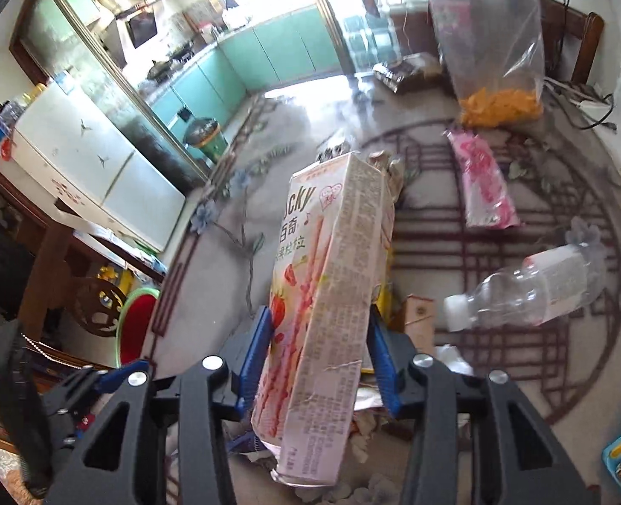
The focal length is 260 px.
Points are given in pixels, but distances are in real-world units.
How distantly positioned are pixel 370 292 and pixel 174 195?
2.022m

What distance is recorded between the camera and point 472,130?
0.305 m

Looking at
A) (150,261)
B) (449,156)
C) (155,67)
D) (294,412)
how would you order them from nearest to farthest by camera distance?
1. (294,412)
2. (449,156)
3. (150,261)
4. (155,67)

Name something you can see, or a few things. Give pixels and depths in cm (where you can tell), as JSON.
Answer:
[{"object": "pink strawberry biscuit-stick box", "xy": [324, 302], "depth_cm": 9.7}, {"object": "pink wrapper", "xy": [486, 187], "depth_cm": 23.8}, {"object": "clear plastic bottle", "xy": [533, 285]}]

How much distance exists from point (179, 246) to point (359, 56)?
991 millimetres

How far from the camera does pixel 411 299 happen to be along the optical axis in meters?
0.185

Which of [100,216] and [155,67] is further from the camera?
[155,67]

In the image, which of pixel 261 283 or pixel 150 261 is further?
pixel 150 261

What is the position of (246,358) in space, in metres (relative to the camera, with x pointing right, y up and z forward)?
(-0.023, -0.037, 0.085)

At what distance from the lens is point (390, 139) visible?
1.154 ft

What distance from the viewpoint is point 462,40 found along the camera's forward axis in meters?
0.218

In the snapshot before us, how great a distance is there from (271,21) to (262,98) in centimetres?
202.7

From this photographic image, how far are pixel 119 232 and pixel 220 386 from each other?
1.985 metres

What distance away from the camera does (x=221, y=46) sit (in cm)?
193.4

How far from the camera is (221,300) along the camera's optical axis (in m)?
0.327

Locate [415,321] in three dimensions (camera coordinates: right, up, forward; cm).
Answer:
(7.5, -5.0, 17.4)

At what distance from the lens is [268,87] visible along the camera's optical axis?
2388 millimetres

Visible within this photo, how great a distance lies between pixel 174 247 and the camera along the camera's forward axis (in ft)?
5.472
